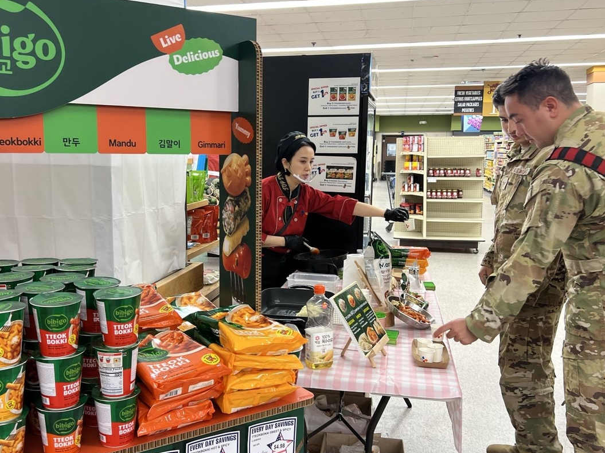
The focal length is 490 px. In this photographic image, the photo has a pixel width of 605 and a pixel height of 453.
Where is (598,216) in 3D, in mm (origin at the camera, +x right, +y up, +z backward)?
(1186, 41, -1979)

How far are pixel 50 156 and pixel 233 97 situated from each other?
3.94 feet

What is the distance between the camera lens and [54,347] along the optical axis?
112 cm

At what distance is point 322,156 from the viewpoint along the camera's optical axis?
14.0ft

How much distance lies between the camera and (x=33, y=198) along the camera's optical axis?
2474mm

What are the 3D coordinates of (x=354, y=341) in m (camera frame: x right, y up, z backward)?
(0.21, -0.47, -1.98)

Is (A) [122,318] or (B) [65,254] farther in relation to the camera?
(B) [65,254]

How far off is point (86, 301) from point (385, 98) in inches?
818

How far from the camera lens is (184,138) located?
1.79m

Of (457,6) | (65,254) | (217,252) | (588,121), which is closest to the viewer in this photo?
(588,121)

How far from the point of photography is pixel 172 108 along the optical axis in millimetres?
1743

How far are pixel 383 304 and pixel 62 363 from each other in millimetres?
1780

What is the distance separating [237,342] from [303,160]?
7.08ft

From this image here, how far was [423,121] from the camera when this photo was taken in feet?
94.4

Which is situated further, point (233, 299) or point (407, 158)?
point (407, 158)

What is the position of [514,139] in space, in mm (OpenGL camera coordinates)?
(1398, 575, -3246)

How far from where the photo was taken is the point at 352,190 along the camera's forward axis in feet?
13.9

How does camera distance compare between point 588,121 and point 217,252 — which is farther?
point 217,252

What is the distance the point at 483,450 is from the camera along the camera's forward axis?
2.97 metres

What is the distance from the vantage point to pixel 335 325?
2.52 metres

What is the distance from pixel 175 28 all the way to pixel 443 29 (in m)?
8.77

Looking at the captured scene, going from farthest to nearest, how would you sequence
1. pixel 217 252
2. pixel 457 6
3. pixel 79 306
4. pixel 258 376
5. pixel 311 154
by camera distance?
pixel 457 6 > pixel 217 252 > pixel 311 154 > pixel 258 376 > pixel 79 306

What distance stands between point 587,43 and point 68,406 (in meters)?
12.4
